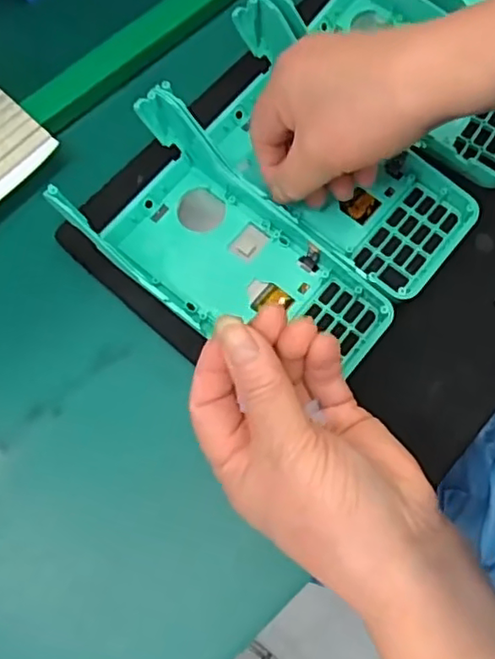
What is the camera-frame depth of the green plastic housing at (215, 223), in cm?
31.9
